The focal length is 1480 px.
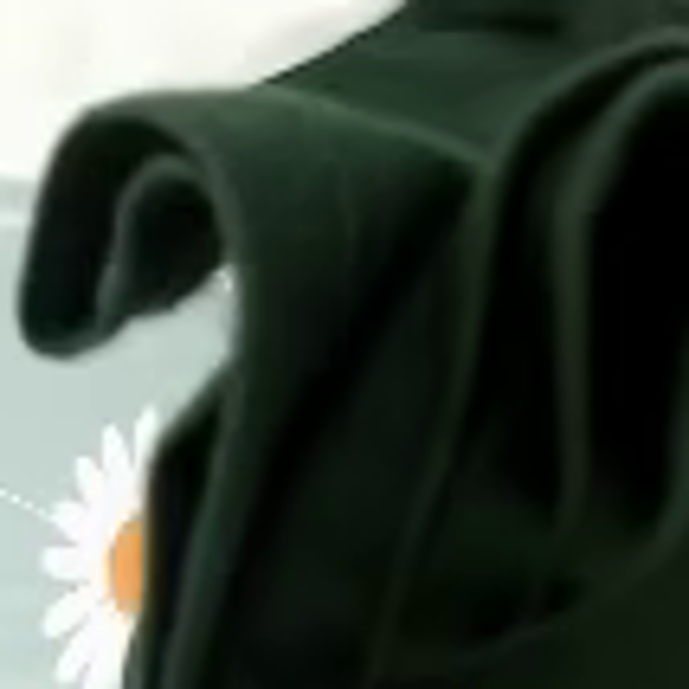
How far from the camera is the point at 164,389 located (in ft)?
1.824

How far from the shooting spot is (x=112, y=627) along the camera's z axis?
0.555 metres

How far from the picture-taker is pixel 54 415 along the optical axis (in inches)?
23.49

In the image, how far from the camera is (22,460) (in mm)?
607

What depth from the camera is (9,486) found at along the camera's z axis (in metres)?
0.609

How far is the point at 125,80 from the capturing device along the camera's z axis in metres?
0.598

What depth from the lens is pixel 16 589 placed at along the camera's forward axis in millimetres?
597

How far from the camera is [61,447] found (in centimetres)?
59.2
